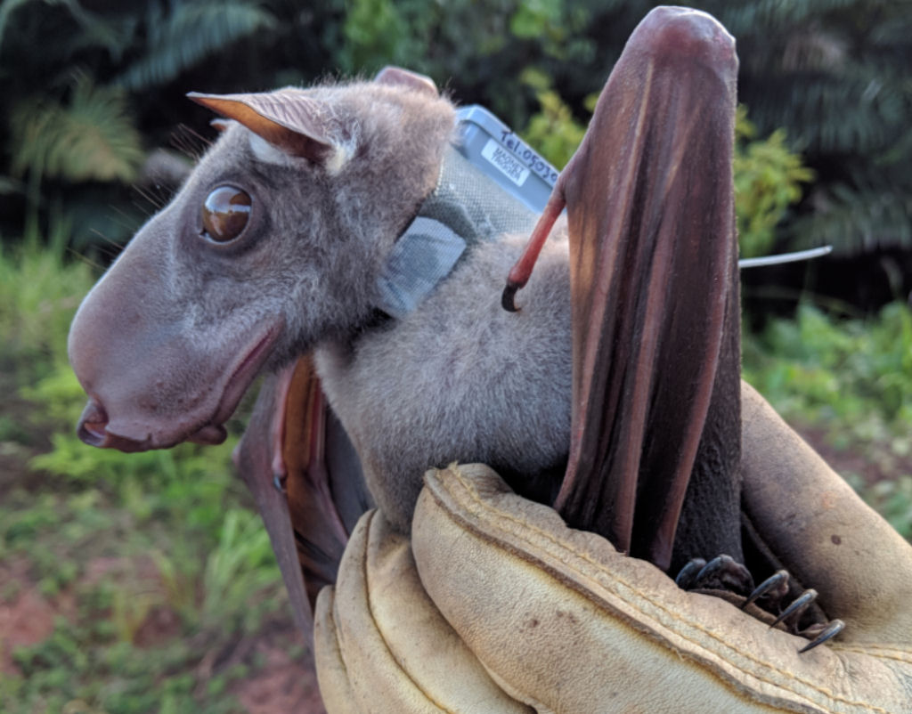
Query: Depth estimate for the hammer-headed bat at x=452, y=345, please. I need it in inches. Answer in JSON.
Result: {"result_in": 11.3}
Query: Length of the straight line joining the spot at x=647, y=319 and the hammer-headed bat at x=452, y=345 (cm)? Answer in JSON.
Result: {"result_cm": 5.4}
